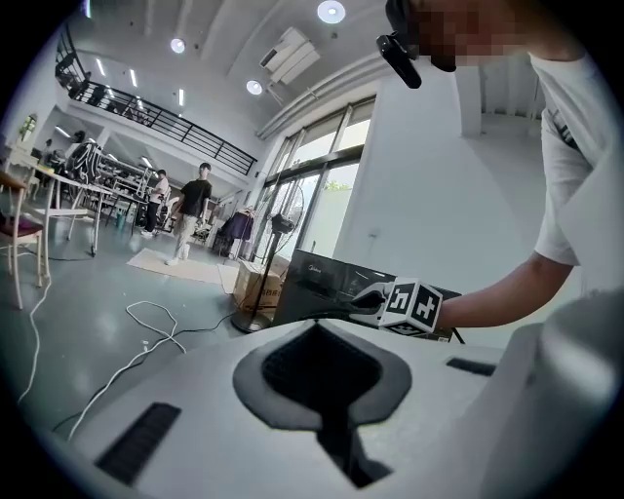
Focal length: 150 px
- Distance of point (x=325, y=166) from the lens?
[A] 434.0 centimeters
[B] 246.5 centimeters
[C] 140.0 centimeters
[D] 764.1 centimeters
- B
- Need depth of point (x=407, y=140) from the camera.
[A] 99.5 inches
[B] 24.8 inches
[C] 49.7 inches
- C
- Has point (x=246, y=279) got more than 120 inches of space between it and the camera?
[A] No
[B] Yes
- A
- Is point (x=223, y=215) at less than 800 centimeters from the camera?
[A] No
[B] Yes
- B
